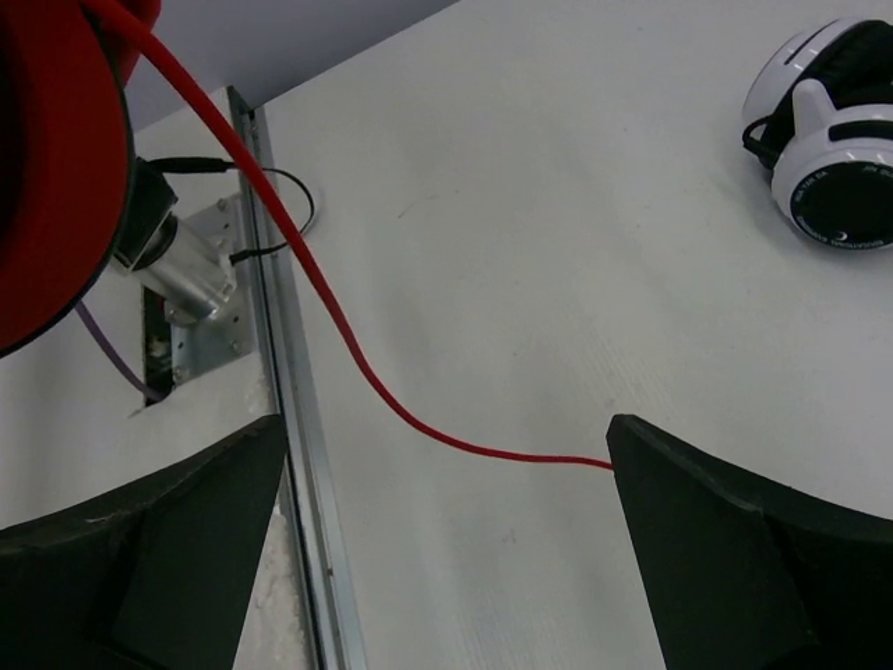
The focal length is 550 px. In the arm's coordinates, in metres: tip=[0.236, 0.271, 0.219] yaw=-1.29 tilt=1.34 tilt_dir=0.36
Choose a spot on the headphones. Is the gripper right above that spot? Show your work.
Headphones: pixel (819, 101)
Going straight down, the gripper lands at: (560, 538)
Error right in the image ≈ 0.182 m
Error up in the image ≈ 0.212 m
Image right, in the arm's axes = (cos(yaw), sin(yaw)) = (cos(-1.29), sin(-1.29)) = (0.277, -0.961)
Image up, in the arm's axes = (-sin(yaw), cos(yaw)) = (0.961, 0.277)
Move = error right · image right + error up · image up = 0.182 · (0.277, -0.961) + 0.212 · (0.961, 0.277) = (0.254, -0.116) m
New position = tip + move = (0.236, 0.271) + (0.254, -0.116) = (0.490, 0.155) m
Length of the move = √(0.254² + (-0.116)²) = 0.279 m
Lined up (within 0.02 m)? 0.279 ≥ 0.02, so no
